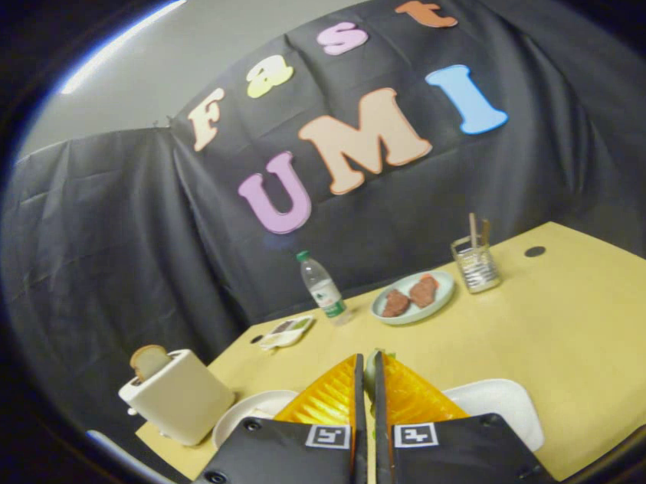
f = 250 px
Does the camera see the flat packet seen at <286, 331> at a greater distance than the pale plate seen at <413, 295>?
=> yes
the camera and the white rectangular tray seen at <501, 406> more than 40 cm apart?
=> no
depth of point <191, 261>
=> ~108 cm
